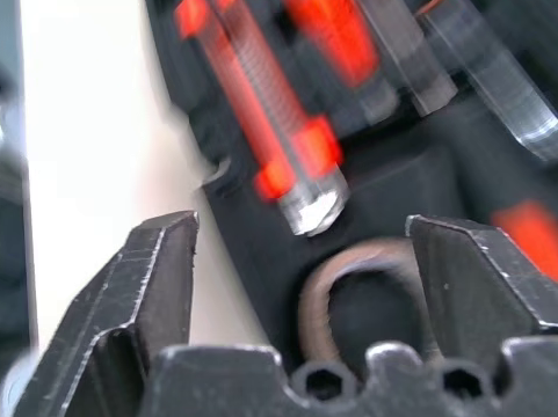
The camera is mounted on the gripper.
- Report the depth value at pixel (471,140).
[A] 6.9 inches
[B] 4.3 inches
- A
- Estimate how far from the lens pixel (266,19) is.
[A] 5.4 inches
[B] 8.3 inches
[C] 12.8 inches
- B
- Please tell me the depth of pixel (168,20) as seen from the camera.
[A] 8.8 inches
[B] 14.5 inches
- A
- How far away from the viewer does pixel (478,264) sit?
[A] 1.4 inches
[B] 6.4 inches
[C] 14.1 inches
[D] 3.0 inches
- D
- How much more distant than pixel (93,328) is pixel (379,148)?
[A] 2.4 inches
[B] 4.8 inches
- B
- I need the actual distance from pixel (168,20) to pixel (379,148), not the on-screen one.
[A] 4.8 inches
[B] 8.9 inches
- A
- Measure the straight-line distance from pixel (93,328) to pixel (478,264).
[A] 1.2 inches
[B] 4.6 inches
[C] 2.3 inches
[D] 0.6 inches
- C
